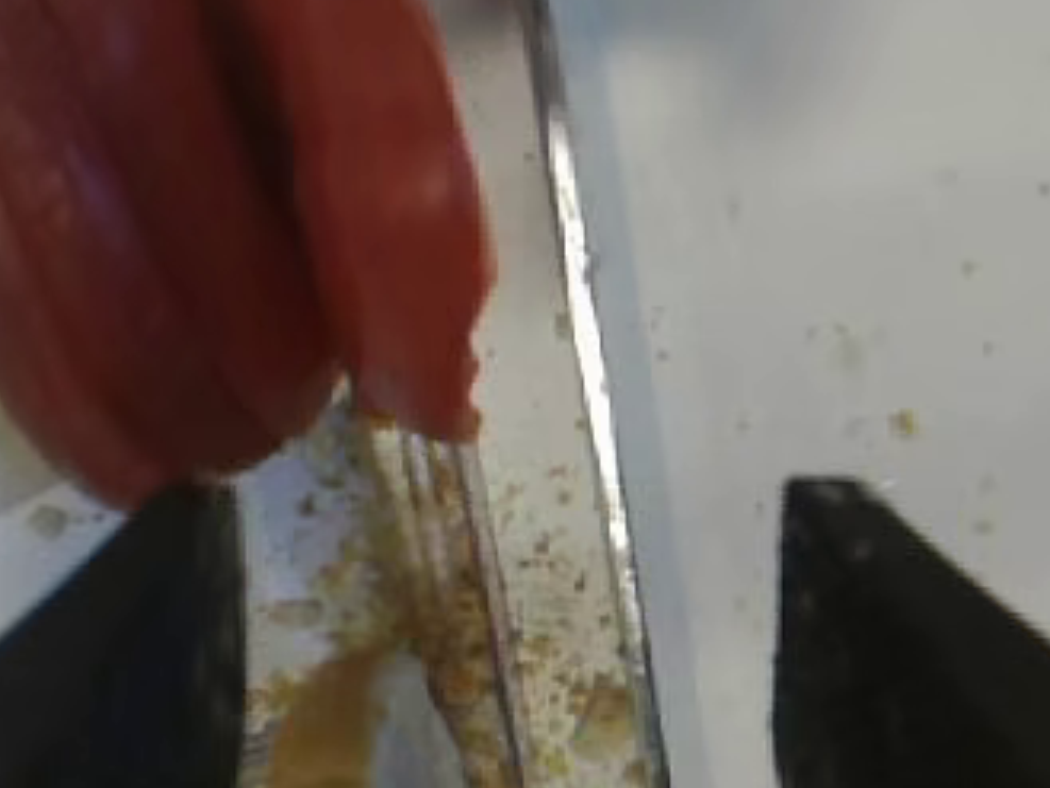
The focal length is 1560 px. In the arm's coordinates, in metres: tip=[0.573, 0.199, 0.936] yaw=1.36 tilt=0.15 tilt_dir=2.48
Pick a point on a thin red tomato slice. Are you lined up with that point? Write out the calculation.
Thin red tomato slice: at (339, 36)
Going straight down, the gripper lands at: (482, 419)
Error right in the picture ≈ -0.013 m
Error up in the picture ≈ 0.039 m
Picture right, in the arm's axes = (cos(yaw), sin(yaw)) = (cos(1.36), sin(1.36)) = (0.209, 0.978)
Picture up, in the arm's axes = (-sin(yaw), cos(yaw)) = (-0.978, 0.209)
Move = error right × picture right + error up × picture up = -0.013 × (0.209, 0.978) + 0.039 × (-0.978, 0.209) = (-0.041, -0.005) m
Goal = tip + move = (0.573, 0.199) + (-0.041, -0.005) = (0.532, 0.194) m
Length of the move = √((-0.041)² + (-0.005)²) = 0.041 m
Lined up (within 0.02 m)? 0.041 ≥ 0.02, so no
